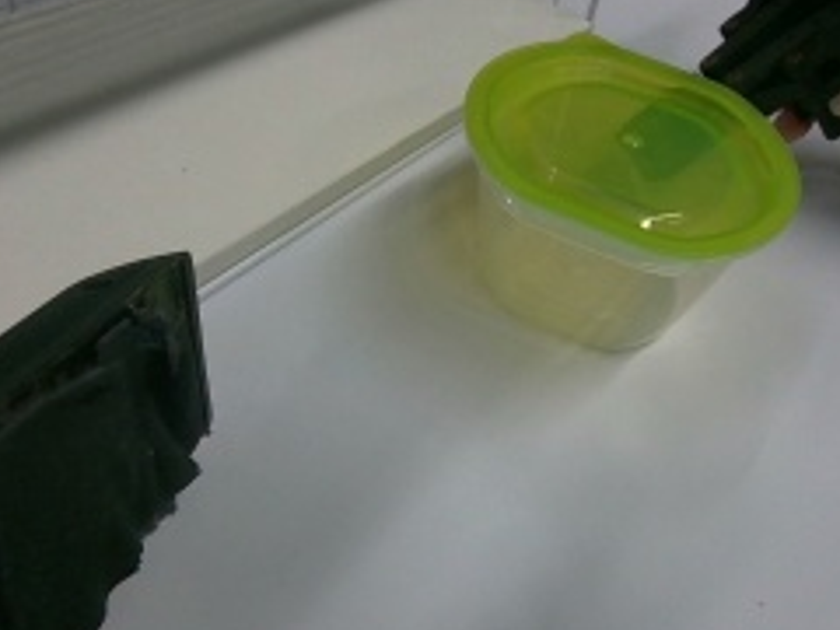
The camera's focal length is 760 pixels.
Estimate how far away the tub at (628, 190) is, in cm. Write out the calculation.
Real span ≈ 10.0 cm
Opposite edges: (483, 276), (710, 83)
Span in the image = √((710 − 483)² + (276 − 83)²) = 298 px
Depth = focal length × real span ÷ span in the image = 760 × 10.0 ÷ 298 = 25.5 cm
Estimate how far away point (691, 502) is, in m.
0.214
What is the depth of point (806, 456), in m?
0.233
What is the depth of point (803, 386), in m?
0.255
